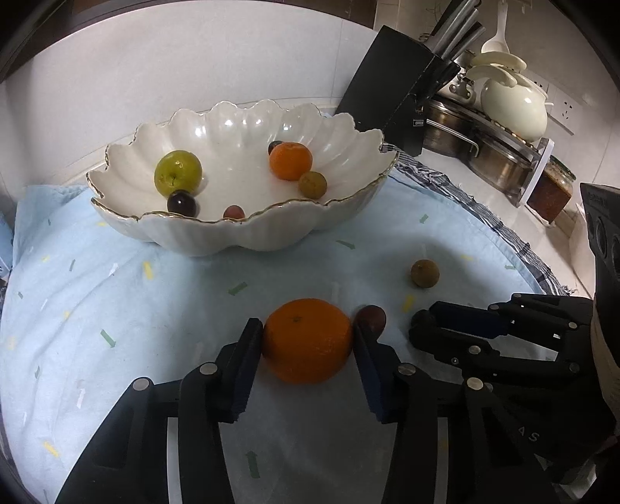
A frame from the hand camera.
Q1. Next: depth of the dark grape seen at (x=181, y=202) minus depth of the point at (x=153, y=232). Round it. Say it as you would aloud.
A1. Six centimetres.

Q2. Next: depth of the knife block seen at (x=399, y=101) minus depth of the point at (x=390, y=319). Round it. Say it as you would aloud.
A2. Fourteen centimetres.

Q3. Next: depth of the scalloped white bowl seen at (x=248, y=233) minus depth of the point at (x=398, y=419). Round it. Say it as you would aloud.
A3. Six centimetres.

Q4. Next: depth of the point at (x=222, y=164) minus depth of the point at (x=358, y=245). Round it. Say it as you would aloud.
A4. Seven centimetres.

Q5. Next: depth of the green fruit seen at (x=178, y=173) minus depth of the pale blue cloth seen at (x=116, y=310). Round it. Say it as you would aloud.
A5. Five centimetres.

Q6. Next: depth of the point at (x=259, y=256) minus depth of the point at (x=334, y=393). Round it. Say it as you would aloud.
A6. Six centimetres.

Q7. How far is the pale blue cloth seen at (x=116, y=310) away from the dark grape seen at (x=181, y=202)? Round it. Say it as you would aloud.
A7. Ten centimetres.

